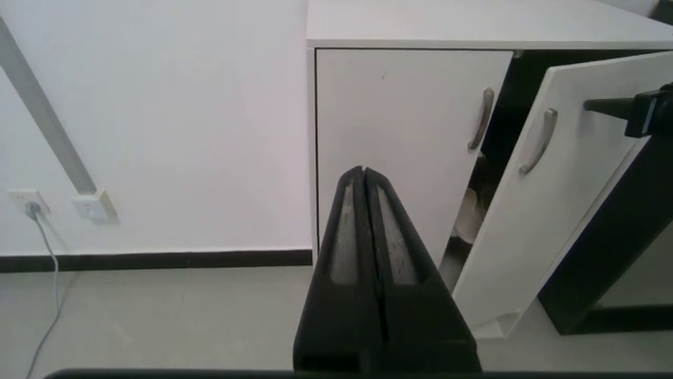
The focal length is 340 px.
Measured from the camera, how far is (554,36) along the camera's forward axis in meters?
0.43

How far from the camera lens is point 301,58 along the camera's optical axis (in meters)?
0.67

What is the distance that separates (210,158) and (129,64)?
0.822 ft

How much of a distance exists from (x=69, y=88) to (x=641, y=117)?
939 mm

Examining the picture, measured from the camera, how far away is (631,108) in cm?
36.8

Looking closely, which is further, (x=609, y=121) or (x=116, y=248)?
(x=116, y=248)

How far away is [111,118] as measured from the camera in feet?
2.46

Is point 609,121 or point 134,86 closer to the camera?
point 609,121

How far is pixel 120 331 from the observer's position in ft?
3.06

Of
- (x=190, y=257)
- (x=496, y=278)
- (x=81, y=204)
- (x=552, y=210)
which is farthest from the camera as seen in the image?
(x=190, y=257)

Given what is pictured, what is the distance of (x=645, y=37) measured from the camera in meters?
0.44

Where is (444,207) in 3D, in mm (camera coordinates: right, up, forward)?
(189, -23, 591)

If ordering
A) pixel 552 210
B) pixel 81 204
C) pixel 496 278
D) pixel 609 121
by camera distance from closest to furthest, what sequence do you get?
pixel 609 121 → pixel 552 210 → pixel 496 278 → pixel 81 204

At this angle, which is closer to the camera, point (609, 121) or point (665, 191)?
point (609, 121)

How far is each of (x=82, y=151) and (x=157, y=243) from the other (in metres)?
0.33

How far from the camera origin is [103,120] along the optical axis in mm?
752

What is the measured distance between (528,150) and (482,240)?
0.579 ft

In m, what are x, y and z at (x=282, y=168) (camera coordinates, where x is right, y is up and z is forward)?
(-0.128, 0.064, 0.856)

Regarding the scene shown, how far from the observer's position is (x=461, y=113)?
0.47 meters

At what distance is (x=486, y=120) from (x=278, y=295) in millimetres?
775

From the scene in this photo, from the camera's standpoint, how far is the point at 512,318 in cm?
87.0

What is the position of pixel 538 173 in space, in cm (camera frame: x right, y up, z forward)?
(29.8, 3.1, 49.7)

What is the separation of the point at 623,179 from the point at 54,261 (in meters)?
1.48
